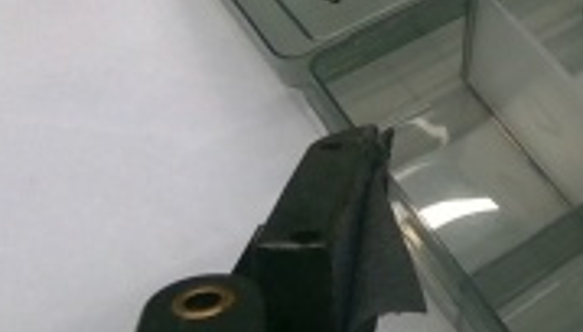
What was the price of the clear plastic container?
The photo cannot show that.
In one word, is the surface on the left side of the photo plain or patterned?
Plain
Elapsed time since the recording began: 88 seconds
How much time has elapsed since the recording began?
88 seconds
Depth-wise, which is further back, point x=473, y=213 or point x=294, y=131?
Point x=294, y=131
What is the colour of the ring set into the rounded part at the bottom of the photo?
Gold or brass-coloured
